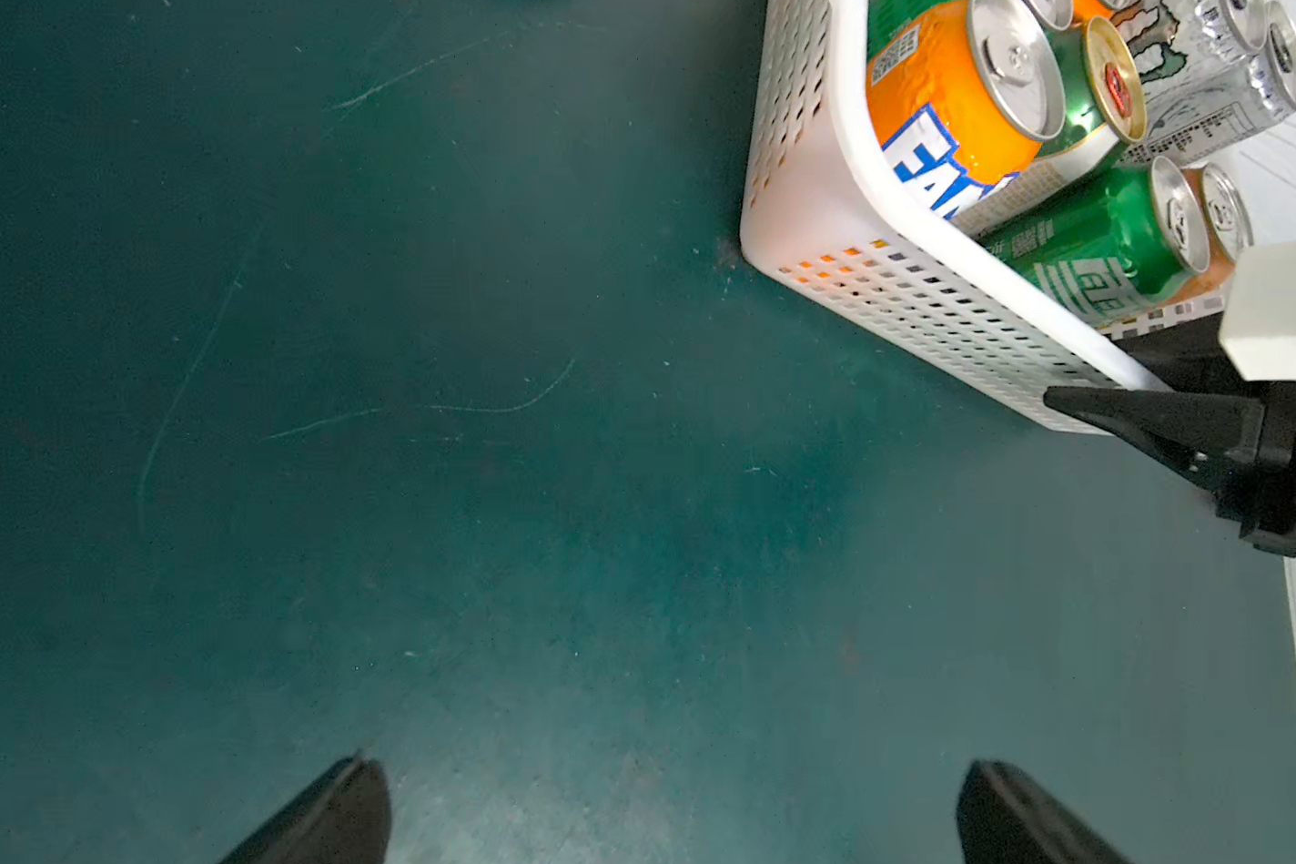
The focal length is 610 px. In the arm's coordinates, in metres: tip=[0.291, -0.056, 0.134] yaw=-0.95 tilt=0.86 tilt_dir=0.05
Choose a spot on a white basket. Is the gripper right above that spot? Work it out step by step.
White basket: pixel (833, 230)
Going straight down, the gripper lands at: (471, 695)
Offset right in the image: about 0.103 m
Offset up in the image: about 0.153 m
Image right, in the arm's axes = (cos(yaw), sin(yaw)) = (cos(-0.95), sin(-0.95)) = (0.582, -0.813)
Image up, in the arm's axes = (-sin(yaw), cos(yaw)) = (0.813, 0.582)
Move = offset right * image right + offset up * image up = 0.103 * (0.582, -0.813) + 0.153 * (0.813, 0.582) = (0.184, 0.005) m
New position = tip + move = (0.291, -0.056) + (0.184, 0.005) = (0.475, -0.051) m
Length of the move = sqrt(0.184^2 + 0.005^2) = 0.184 m
Lined up (within 0.02 m)? 0.184 >= 0.02, so no
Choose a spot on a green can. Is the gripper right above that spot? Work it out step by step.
Green can: pixel (1112, 246)
Going straight down, the gripper lands at: (471, 695)
Offset right in the image: about 0.236 m
Offset up in the image: about 0.169 m
Image right, in the arm's axes = (cos(yaw), sin(yaw)) = (cos(-0.95), sin(-0.95)) = (0.582, -0.813)
Image up, in the arm's axes = (-sin(yaw), cos(yaw)) = (0.813, 0.582)
Move = offset right * image right + offset up * image up = 0.236 * (0.582, -0.813) + 0.169 * (0.813, 0.582) = (0.275, -0.094) m
New position = tip + move = (0.291, -0.056) + (0.275, -0.094) = (0.566, -0.150) m
Length of the move = sqrt(0.275^2 + (-0.094)^2) = 0.291 m
Lined up (within 0.02 m)? 0.291 >= 0.02, so no
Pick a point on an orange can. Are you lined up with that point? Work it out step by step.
Orange can: pixel (966, 94)
Going straight down, the gripper lands at: (471, 695)
Offset right in the image: about 0.127 m
Offset up in the image: about 0.187 m
Image right, in the arm's axes = (cos(yaw), sin(yaw)) = (cos(-0.95), sin(-0.95)) = (0.582, -0.813)
Image up, in the arm's axes = (-sin(yaw), cos(yaw)) = (0.813, 0.582)
Move = offset right * image right + offset up * image up = 0.127 * (0.582, -0.813) + 0.187 * (0.813, 0.582) = (0.226, 0.006) m
New position = tip + move = (0.291, -0.056) + (0.226, 0.006) = (0.517, -0.050) m
Length of the move = sqrt(0.226^2 + 0.006^2) = 0.226 m
Lined up (within 0.02 m)? 0.226 >= 0.02, so no
